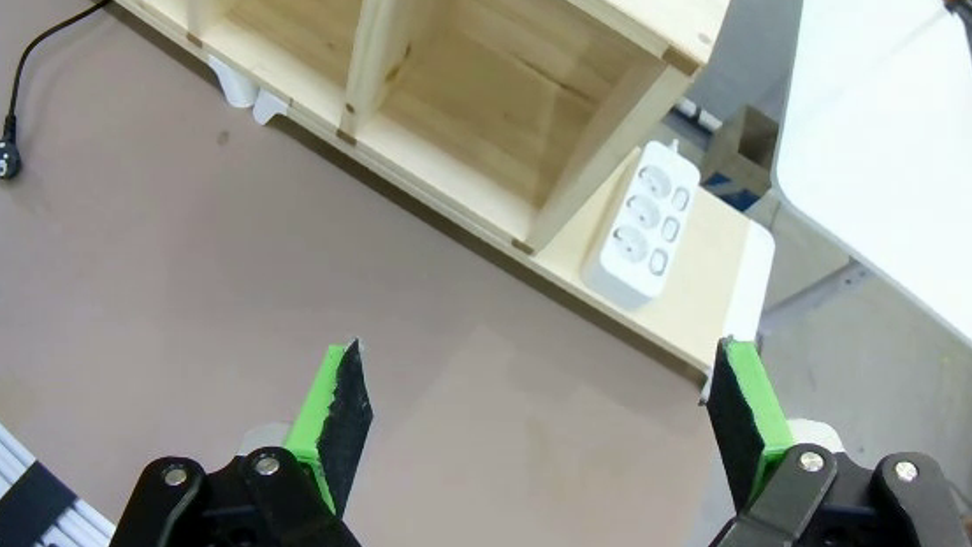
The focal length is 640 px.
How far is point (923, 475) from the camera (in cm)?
8.1
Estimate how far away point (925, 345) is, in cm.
213.3
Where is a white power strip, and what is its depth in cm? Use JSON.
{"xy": [628, 262], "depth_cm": 57.3}
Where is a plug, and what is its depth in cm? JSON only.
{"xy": [4, 159], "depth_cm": 45.7}
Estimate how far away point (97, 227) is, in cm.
49.9
